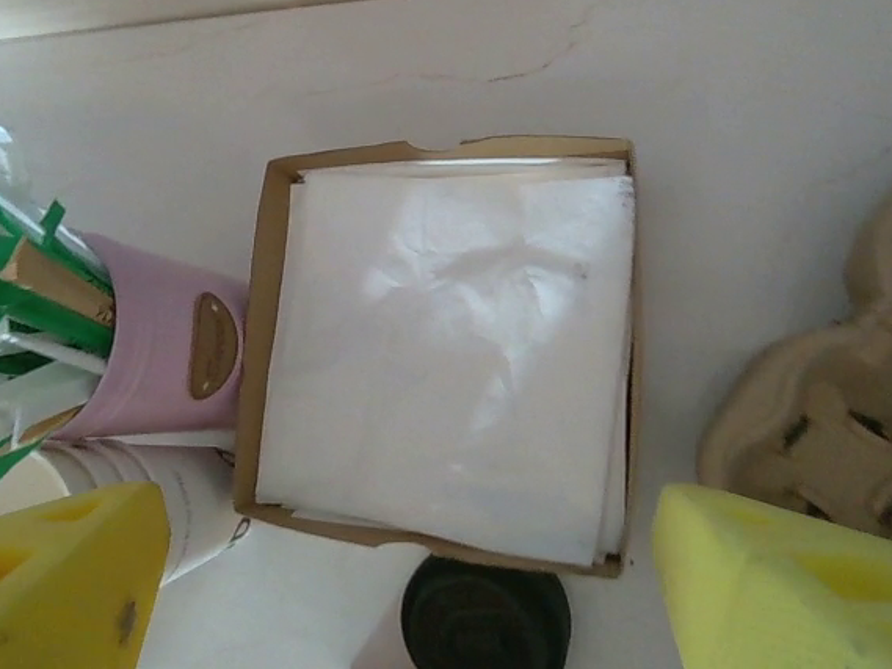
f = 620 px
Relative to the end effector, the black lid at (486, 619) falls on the right.
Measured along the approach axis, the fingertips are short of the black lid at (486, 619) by 13.5cm.
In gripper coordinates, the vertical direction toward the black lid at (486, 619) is down.
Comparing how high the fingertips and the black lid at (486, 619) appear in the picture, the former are higher.
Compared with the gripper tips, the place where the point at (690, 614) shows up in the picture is lower.
